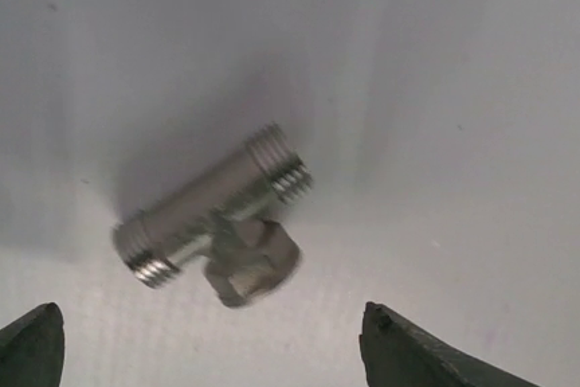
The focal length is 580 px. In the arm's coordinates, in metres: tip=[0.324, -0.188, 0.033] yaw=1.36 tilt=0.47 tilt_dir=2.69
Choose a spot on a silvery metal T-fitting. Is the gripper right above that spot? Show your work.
Silvery metal T-fitting: at (204, 222)
Where the gripper would land: (204, 282)
Gap right in the image ≈ 0.000 m
Gap up in the image ≈ 0.021 m
Image right, in the arm's axes = (cos(yaw), sin(yaw)) = (cos(1.36), sin(1.36)) = (0.209, 0.978)
Image up, in the arm's axes = (-sin(yaw), cos(yaw)) = (-0.978, 0.209)
Move = gap right × image right + gap up × image up = 0.000 × (0.209, 0.978) + 0.021 × (-0.978, 0.209) = (-0.021, 0.004) m
Target = tip + move = (0.324, -0.188) + (-0.021, 0.004) = (0.303, -0.184) m
Distance to move = √((-0.021)² + 0.004²) = 0.021 m
Lined up (within 0.02 m)? 0.021 ≥ 0.02, so no
